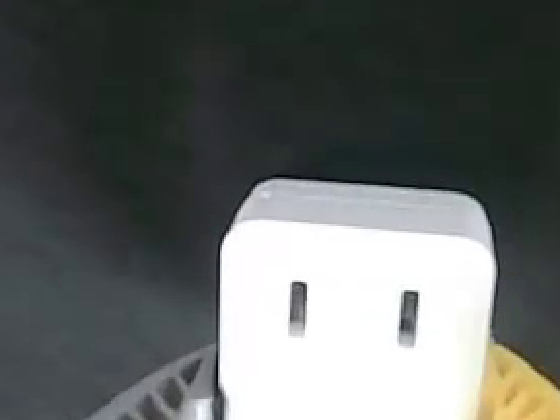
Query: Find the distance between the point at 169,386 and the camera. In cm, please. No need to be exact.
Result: 12
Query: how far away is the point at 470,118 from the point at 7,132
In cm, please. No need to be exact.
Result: 6
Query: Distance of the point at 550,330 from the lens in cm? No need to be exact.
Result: 14
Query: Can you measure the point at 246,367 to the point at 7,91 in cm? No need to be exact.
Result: 4
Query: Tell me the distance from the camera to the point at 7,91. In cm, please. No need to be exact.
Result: 11
